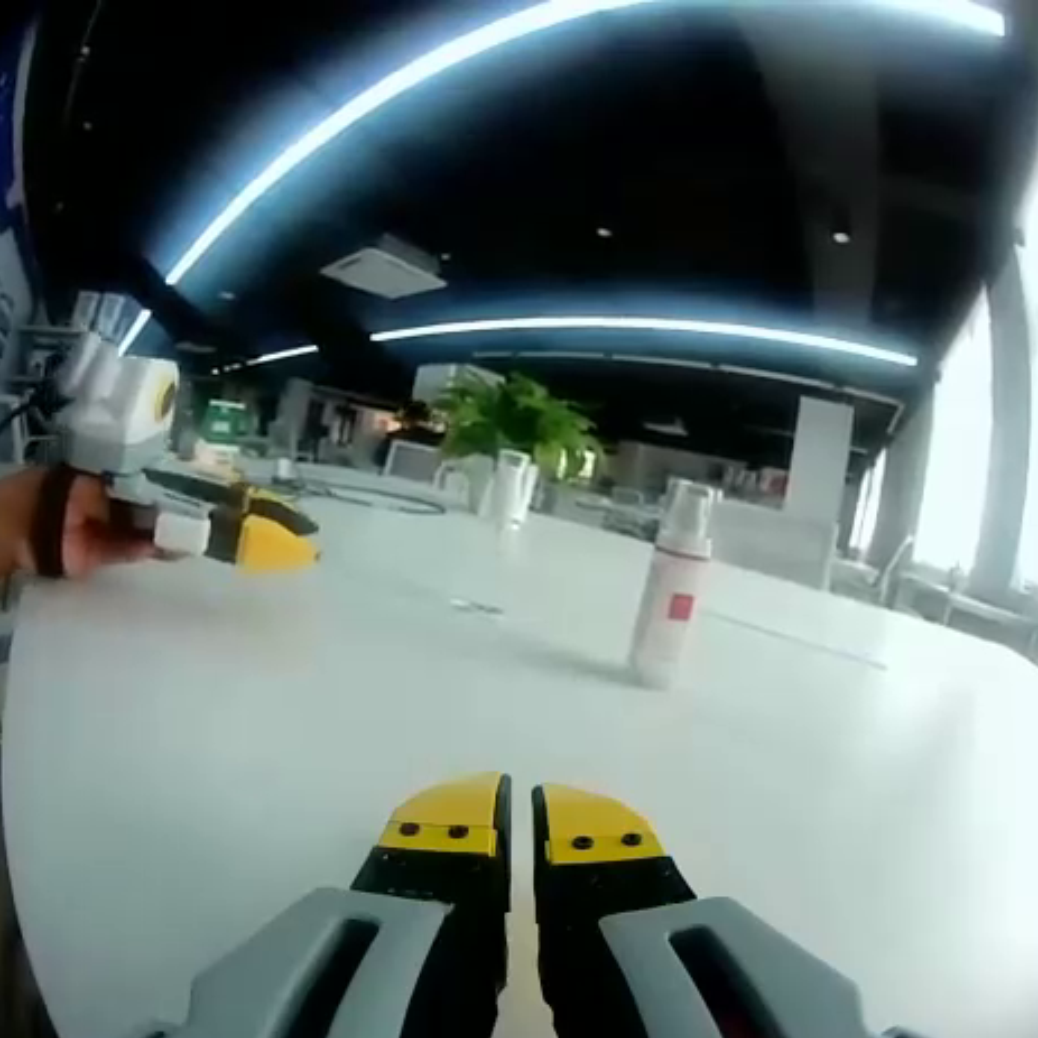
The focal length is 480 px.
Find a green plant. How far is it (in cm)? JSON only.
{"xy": [510, 413], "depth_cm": 92.3}
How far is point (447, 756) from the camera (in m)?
0.169
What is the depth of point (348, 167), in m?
2.112
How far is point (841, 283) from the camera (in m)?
2.259
